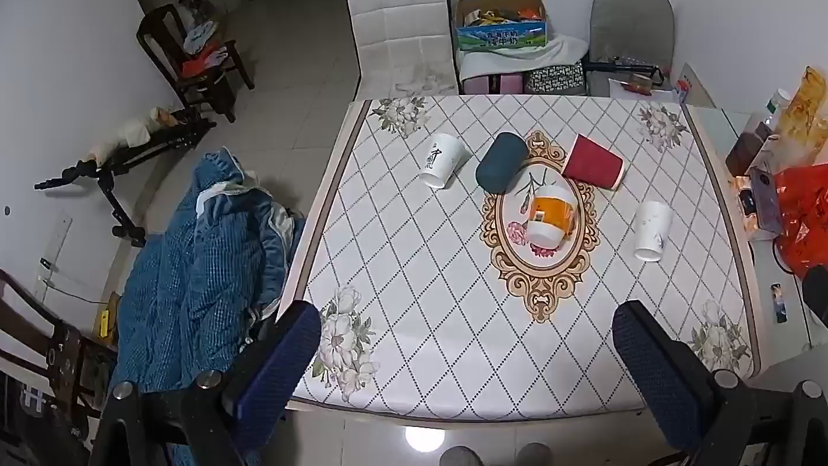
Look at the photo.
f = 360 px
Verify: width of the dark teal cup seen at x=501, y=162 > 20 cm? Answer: No.
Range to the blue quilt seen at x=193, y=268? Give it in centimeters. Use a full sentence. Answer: In camera coordinates, the blue quilt seen at x=193, y=268 has a depth of 86.2 cm.
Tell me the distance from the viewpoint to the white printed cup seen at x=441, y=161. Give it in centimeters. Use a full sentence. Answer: The z-distance from the camera to the white printed cup seen at x=441, y=161 is 66.9 cm.
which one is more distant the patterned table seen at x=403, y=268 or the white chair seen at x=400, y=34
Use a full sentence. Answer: Of the patterned table seen at x=403, y=268 and the white chair seen at x=400, y=34, the one sitting further away is the white chair.
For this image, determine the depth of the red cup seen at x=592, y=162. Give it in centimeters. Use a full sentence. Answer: Measured from the camera, the red cup seen at x=592, y=162 is 63.7 cm away.
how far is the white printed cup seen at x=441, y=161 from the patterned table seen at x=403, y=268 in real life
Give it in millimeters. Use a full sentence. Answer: The patterned table seen at x=403, y=268 and the white printed cup seen at x=441, y=161 are 211 mm apart.
